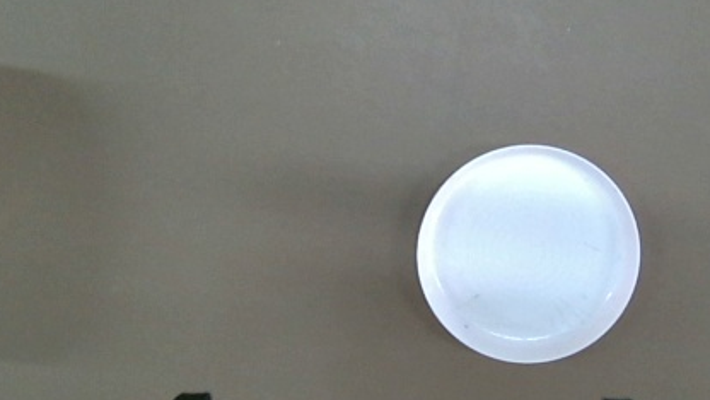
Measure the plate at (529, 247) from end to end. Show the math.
True span ≈ 18.5 cm
Endpoints: (417, 254), (639, 254)
Apparent span = 639 - 417 = 222 px
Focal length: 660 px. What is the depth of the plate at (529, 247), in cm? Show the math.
Depth = focal length · true span / apparent span = 660 · 18.5 / 222 = 55.0 cm
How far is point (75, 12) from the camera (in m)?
0.55
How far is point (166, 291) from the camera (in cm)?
57.8
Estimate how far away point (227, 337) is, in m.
0.58
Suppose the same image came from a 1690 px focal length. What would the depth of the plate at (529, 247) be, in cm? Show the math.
Depth = focal length · true span / apparent span = 1690 · 18.5 / 222 = 140.8 cm
